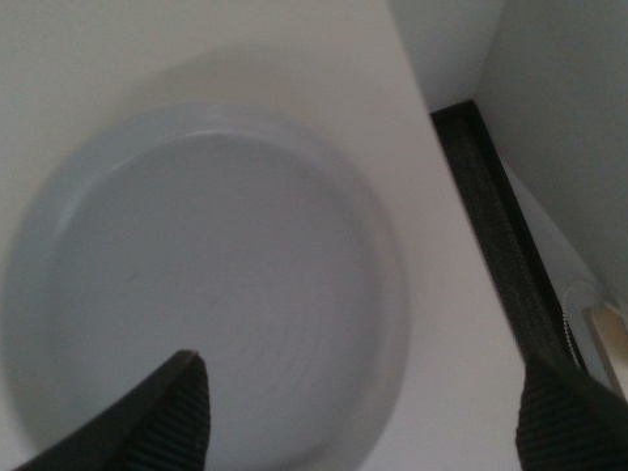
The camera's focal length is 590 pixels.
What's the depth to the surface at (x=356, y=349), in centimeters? Roughly 26.4 cm.
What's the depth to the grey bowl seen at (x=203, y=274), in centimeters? Roughly 27.8 cm.
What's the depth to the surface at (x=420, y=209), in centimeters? Roughly 26.5 cm.
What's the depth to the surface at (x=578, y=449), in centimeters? Roughly 9.1 cm.
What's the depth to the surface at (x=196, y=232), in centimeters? Roughly 28.1 cm.
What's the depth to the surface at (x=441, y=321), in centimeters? Roughly 25.9 cm.
